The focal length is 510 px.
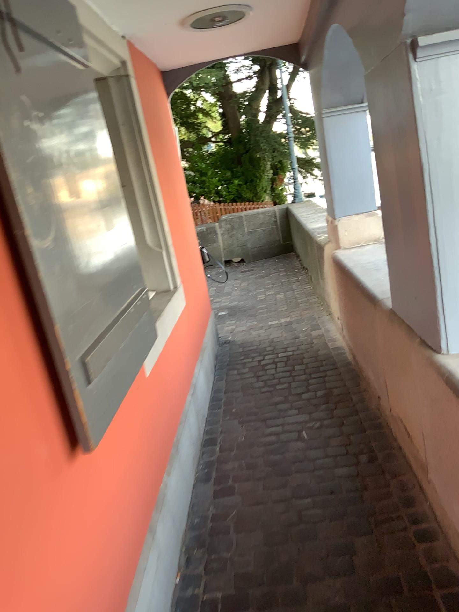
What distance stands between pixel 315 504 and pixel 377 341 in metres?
0.78

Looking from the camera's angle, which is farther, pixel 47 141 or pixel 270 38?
pixel 270 38

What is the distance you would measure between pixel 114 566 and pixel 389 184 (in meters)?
1.53

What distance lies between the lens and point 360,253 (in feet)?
10.8

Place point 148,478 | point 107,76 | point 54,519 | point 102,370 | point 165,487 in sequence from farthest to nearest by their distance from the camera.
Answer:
point 107,76 > point 165,487 > point 148,478 > point 102,370 > point 54,519

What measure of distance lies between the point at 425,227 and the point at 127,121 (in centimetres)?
187

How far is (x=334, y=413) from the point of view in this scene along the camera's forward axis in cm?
283

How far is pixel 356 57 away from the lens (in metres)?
3.06

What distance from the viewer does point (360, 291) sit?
271 cm

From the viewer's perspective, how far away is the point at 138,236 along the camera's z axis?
2.42 m

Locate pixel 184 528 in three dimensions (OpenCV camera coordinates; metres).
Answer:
(-0.20, 0.95, 2.15)

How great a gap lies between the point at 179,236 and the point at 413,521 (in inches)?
85.1

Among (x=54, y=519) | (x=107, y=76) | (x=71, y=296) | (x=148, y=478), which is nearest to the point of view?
(x=54, y=519)

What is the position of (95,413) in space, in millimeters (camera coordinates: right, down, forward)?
(-349, 283, 1317)

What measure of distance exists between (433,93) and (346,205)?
228 centimetres

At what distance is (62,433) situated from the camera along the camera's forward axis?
1.24m

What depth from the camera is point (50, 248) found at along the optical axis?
1.22 metres

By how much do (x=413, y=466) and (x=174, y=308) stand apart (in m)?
1.51

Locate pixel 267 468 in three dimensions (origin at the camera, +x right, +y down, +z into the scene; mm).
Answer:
(180, 791, 2451)

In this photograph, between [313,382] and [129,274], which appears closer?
[129,274]

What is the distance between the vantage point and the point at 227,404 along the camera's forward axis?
3.22 meters

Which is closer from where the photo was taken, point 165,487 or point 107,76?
point 165,487

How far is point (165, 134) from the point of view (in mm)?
3527
